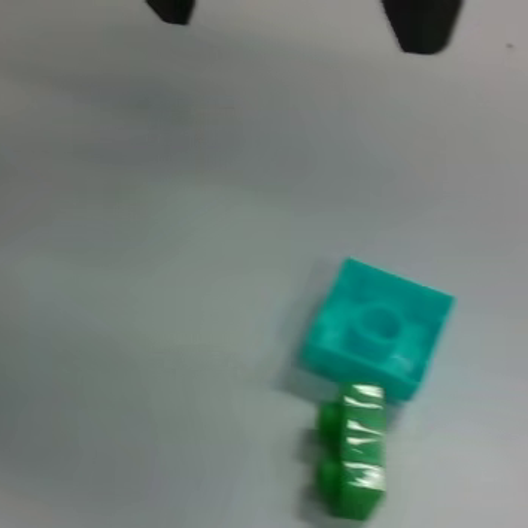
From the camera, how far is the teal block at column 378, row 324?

about 24.5 cm

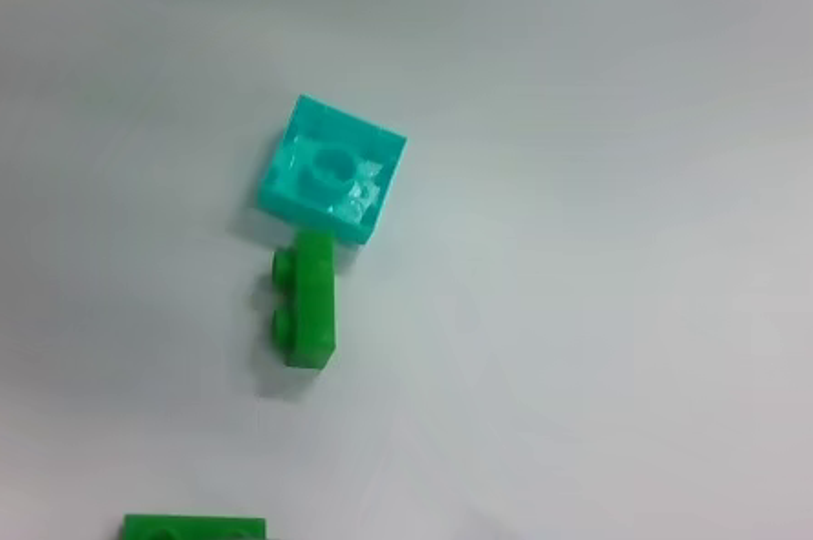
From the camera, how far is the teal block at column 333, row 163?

about 29.5 cm

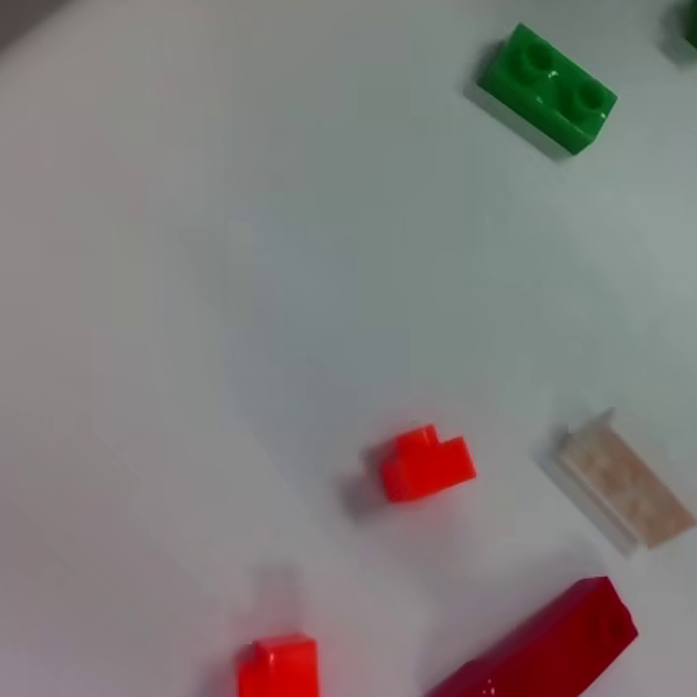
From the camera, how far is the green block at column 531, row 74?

about 24.0 cm

